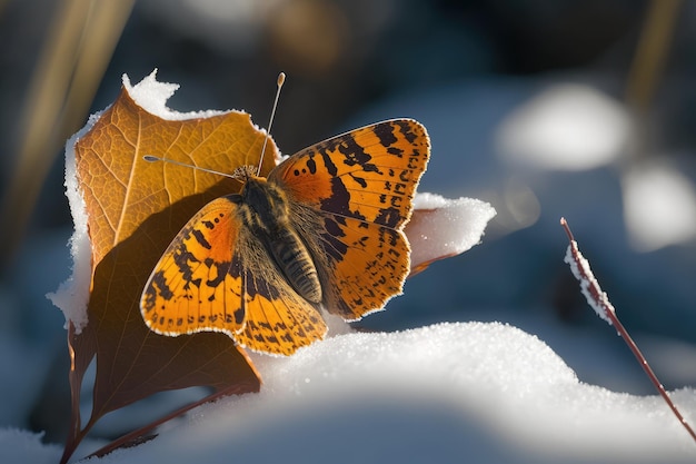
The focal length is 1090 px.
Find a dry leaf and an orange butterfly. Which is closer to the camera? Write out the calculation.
Dry leaf: at (141, 242), depth: about 15.1 cm
Orange butterfly: at (296, 244), depth: about 17.5 cm
Comparison: 15.1 < 17.5
Closer: dry leaf
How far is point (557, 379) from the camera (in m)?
0.139
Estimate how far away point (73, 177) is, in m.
0.144
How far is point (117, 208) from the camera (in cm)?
14.6
